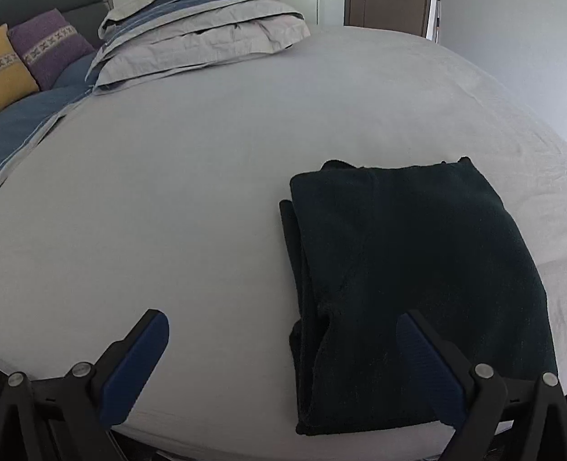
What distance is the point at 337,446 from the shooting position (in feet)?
0.485

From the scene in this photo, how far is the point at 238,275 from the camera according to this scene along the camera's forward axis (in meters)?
0.243

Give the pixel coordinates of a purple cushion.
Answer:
[49, 45]

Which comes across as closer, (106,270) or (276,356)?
(276,356)

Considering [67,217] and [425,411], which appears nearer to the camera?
[425,411]

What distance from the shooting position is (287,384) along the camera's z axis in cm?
18.1

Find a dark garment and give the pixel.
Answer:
(411, 278)

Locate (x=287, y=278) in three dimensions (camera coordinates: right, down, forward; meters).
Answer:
(0.003, 0.042, 0.239)

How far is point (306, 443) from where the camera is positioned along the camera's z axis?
0.150 meters

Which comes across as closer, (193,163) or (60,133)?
(193,163)

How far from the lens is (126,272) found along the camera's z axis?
9.57 inches

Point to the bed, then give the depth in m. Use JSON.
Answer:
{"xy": [198, 169], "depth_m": 0.346}

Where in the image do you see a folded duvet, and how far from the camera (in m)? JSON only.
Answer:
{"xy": [198, 28], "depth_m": 0.638}

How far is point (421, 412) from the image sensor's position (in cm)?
14.5

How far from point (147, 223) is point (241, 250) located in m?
0.118

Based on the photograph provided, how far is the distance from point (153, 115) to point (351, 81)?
0.435 meters

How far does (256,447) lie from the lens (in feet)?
0.488

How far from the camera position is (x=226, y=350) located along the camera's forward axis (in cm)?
19.8

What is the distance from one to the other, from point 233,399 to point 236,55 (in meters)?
0.802

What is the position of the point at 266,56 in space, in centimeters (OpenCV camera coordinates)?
(-4.9, -51.5, 70.4)

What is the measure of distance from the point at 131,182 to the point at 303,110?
0.305 metres
